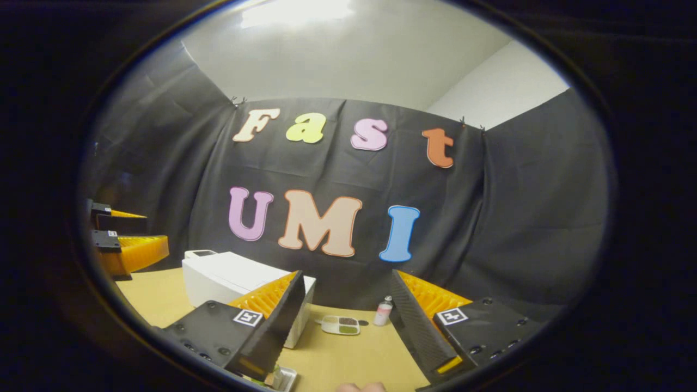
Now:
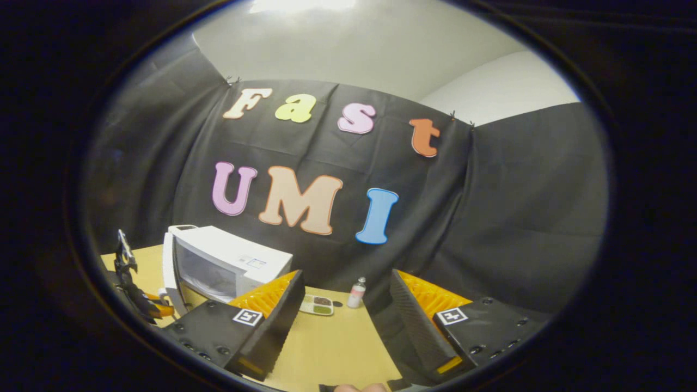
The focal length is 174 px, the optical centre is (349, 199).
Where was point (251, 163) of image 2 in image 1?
[266, 187]
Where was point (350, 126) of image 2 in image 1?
[364, 143]
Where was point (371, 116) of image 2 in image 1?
[383, 131]
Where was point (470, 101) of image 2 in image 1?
[476, 104]
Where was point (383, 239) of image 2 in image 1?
[407, 256]
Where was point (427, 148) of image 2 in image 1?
[443, 159]
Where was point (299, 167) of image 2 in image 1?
[315, 189]
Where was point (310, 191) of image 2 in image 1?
[329, 213]
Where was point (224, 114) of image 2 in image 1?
[234, 137]
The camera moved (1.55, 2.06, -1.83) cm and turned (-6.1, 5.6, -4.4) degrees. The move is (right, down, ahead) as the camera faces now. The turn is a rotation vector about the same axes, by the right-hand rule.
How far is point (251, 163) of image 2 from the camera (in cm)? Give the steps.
In image 1: (266, 187)
Lens distortion: too large to triangulate
Estimated depth ≈ 80.1 cm
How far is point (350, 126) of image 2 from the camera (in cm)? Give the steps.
In image 1: (364, 143)
Lens distortion: too large to triangulate
Estimated depth ≈ 86.6 cm
